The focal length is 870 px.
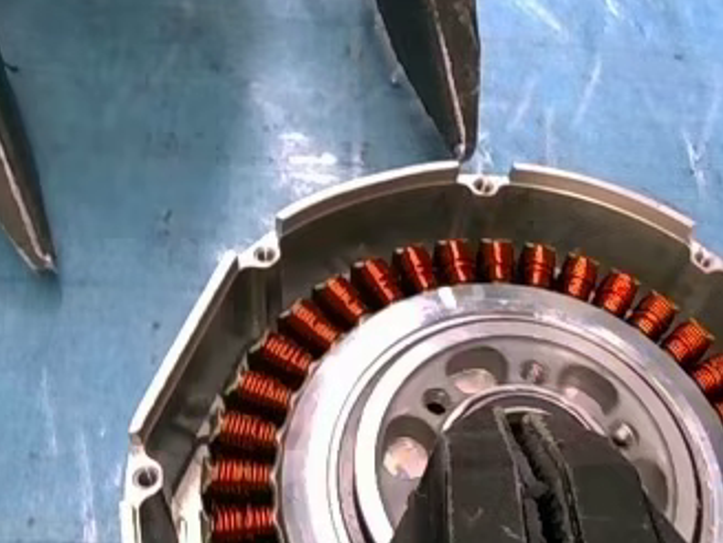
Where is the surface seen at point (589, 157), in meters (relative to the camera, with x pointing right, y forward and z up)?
(0.048, 0.183, 0.023)

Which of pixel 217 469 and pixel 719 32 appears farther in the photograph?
pixel 719 32

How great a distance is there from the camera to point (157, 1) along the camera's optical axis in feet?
0.647

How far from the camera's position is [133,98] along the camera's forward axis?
180 millimetres

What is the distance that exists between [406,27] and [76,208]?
0.072 m

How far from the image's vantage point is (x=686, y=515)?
0.103 meters

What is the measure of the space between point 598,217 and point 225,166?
0.076 m

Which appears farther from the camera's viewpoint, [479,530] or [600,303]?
[600,303]

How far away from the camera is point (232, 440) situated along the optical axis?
0.108 meters

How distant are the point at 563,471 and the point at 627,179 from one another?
4.43 inches

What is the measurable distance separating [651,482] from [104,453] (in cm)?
8.1

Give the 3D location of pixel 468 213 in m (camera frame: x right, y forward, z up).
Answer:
(0.016, 0.130, 0.008)

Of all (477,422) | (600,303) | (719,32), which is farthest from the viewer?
(719,32)

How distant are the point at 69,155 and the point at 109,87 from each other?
1.9cm

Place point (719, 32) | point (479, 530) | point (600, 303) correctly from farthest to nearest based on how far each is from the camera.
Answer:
point (719, 32), point (600, 303), point (479, 530)

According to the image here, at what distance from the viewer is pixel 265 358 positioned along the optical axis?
11.5 cm

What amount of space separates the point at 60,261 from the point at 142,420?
0.063 meters

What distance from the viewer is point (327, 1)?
0.204 metres

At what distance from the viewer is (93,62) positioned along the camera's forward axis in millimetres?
184

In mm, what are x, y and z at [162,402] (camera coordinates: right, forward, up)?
(-23, 104, -16)

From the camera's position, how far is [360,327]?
0.117 metres

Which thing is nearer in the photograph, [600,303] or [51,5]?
[600,303]

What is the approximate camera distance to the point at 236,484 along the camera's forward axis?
0.105m
